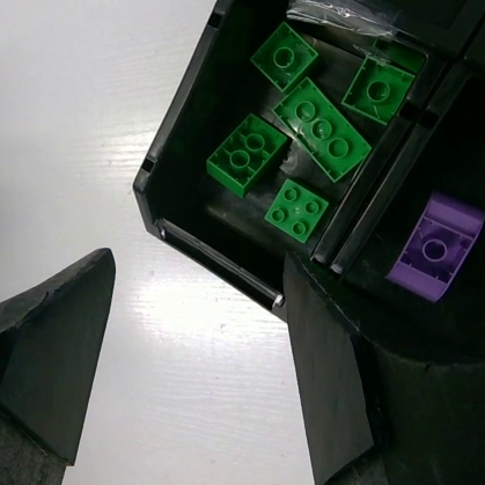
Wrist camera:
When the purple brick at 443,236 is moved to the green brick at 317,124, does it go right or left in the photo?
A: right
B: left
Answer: B
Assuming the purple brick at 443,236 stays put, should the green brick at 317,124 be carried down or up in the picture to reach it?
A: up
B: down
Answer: B
